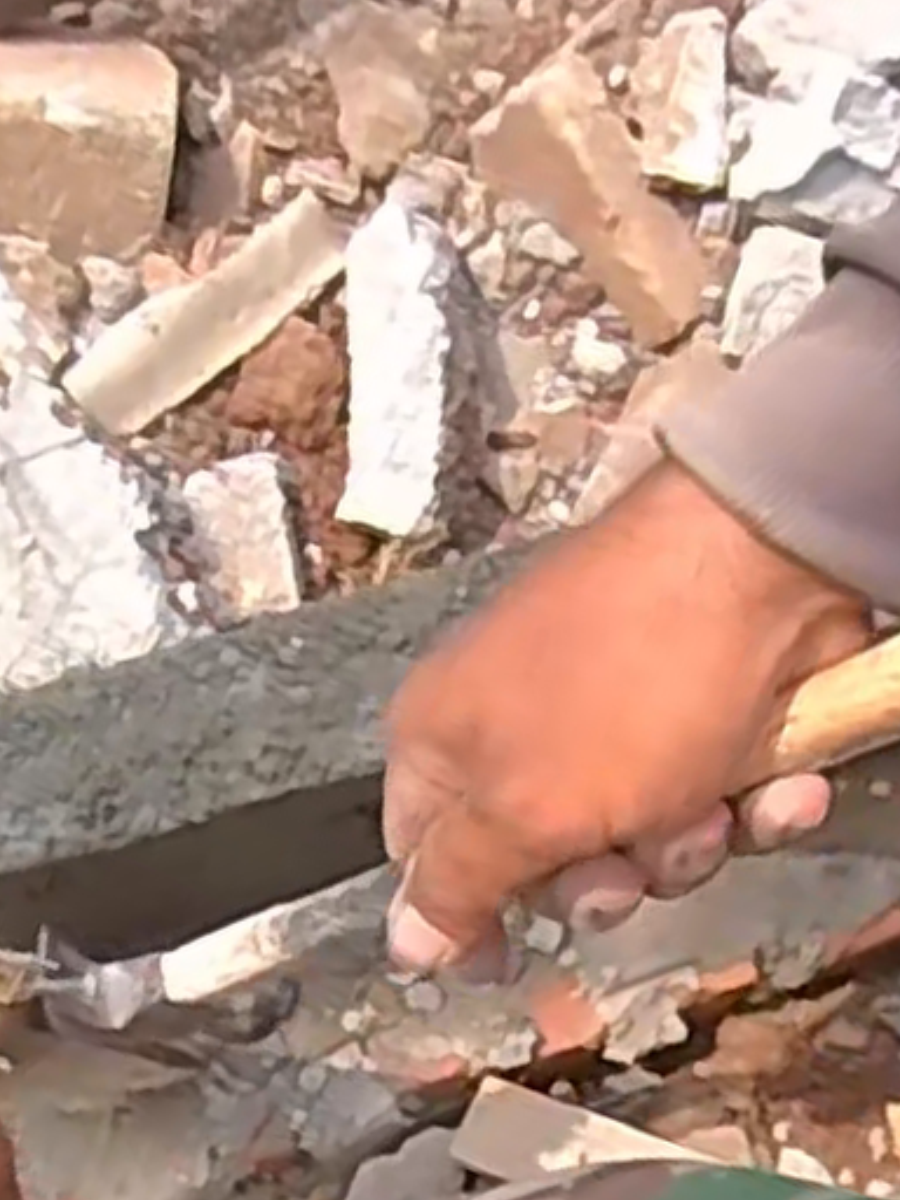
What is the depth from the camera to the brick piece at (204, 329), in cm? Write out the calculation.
Edges: (81, 413), (337, 221)
Physical size across the view: about 18.1 cm
Size in pixels = sqrt((337 - 81)^2 + (413 - 221)^2) = 320 px
Focal length: about 1580 px
Distance = focal length * physical size / size in pixels = 1580 * 18.1 / 320 = 89.4 cm
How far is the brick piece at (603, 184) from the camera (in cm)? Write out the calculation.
Edges: (506, 97), (704, 310)
Physical size across the view: about 16.2 cm
Size in pixels = sqrt((704 - 506)^2 + (310 - 97)^2) = 291 px
Distance = focal length * physical size / size in pixels = 1580 * 16.2 / 291 = 88.0 cm
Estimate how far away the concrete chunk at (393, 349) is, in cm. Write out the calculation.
Edges: (400, 201), (389, 539)
Physical size across the view: about 18.0 cm
Size in pixels = sqrt((400 - 389)^2 + (539 - 201)^2) = 338 px
Distance = focal length * physical size / size in pixels = 1580 * 18.0 / 338 = 84.1 cm
